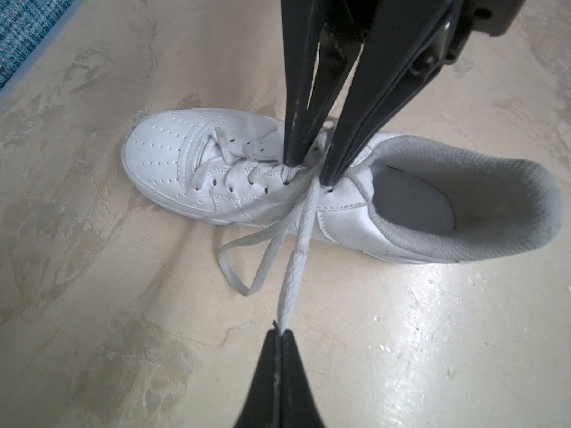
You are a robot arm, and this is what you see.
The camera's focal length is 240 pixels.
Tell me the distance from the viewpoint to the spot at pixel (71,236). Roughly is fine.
About 0.22 m
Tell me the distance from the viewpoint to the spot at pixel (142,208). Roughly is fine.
About 0.23 m
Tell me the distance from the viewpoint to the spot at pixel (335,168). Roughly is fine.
About 0.12 m
